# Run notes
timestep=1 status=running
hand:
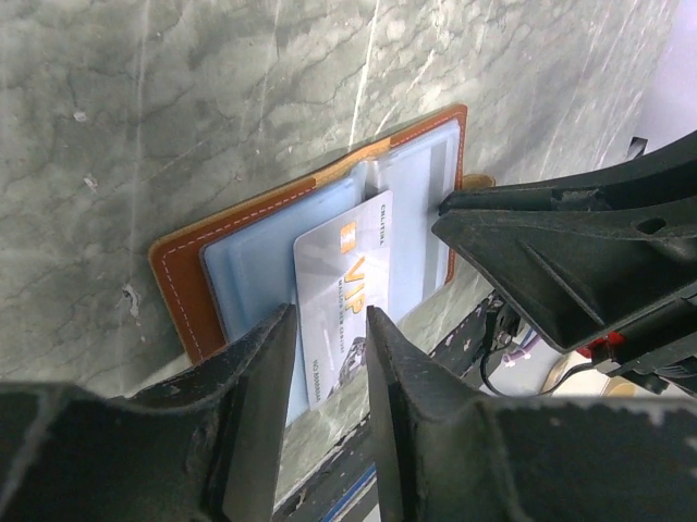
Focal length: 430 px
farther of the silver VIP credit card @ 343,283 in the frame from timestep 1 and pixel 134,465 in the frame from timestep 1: the silver VIP credit card @ 343,283 in the frame from timestep 1
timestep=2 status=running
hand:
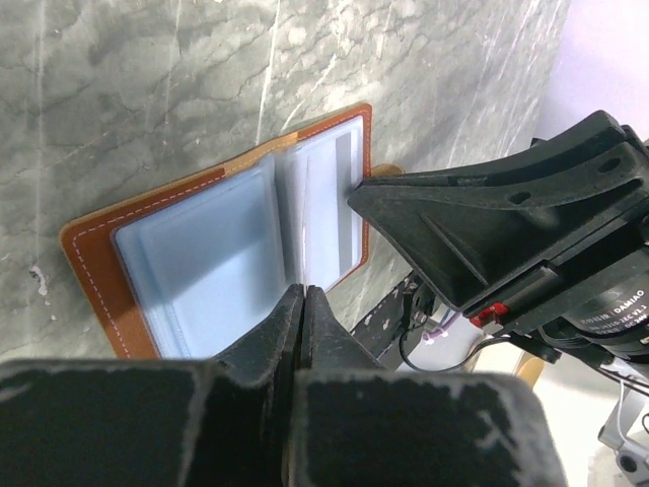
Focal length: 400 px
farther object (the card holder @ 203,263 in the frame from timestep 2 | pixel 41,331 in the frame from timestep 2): the card holder @ 203,263 in the frame from timestep 2
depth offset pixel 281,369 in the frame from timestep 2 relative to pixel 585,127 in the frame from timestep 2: -0.101m
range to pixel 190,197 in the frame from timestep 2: 0.141m
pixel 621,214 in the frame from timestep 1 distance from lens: 0.158m
